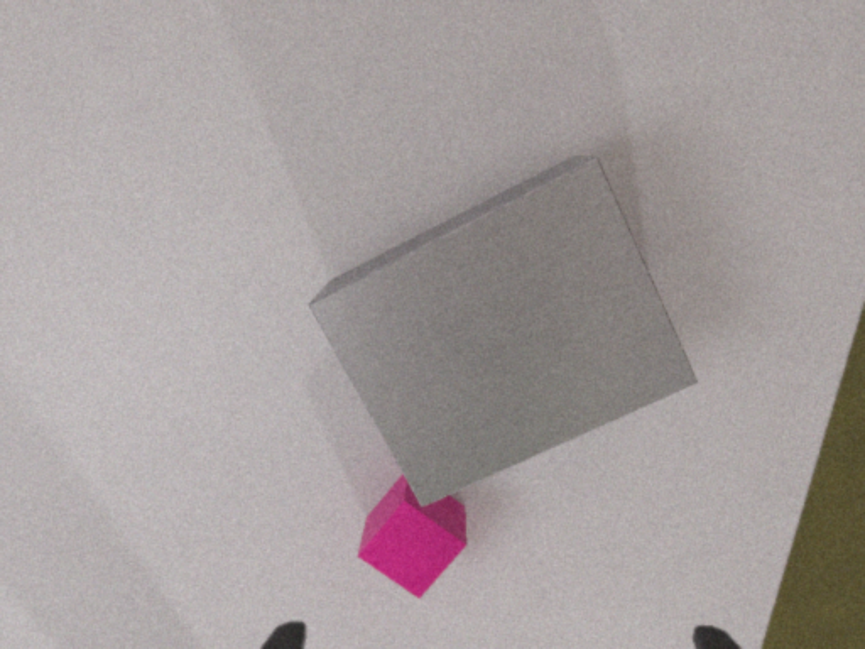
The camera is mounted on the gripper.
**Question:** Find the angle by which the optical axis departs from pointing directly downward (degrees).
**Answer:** 14 degrees

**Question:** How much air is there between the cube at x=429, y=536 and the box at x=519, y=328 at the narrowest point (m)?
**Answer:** 0.011 meters

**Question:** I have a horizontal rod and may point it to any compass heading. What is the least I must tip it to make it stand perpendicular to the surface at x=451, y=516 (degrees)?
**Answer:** 0 degrees

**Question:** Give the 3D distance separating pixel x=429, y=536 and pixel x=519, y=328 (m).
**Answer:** 0.114 meters

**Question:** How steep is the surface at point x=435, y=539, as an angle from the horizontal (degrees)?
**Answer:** 0 degrees

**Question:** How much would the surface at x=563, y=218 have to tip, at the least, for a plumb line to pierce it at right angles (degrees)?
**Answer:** 0 degrees

